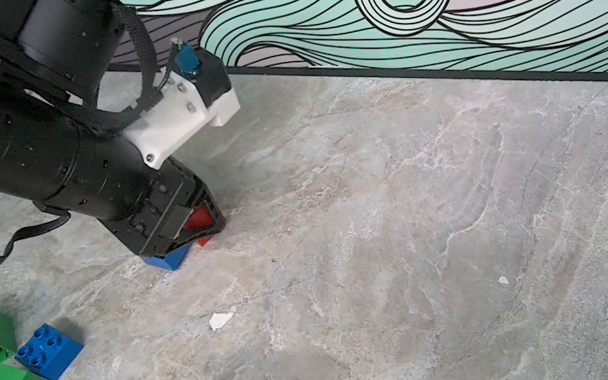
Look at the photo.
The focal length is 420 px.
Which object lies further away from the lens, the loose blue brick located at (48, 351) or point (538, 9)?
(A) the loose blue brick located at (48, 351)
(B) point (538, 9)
B
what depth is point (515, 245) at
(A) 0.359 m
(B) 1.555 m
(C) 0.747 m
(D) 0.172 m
A
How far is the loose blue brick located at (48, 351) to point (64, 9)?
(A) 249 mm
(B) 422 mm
A
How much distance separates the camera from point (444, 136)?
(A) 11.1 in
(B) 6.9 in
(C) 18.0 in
C
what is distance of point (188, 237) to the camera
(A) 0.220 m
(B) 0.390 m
B
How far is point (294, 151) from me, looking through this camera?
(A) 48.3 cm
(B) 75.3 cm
A
